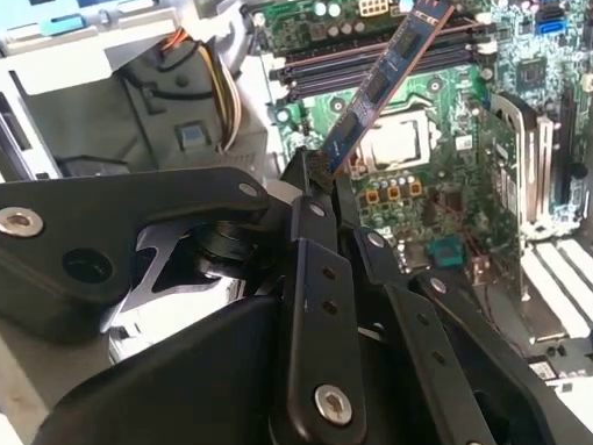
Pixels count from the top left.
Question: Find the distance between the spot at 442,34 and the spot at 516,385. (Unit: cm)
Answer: 28.5 centimeters

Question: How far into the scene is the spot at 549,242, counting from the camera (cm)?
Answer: 41.8 centimeters

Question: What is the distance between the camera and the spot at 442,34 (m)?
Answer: 0.316 meters

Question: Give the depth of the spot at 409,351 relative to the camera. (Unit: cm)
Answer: 8.1 centimeters

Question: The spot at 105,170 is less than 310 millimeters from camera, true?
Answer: yes

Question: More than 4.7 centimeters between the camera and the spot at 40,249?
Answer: yes

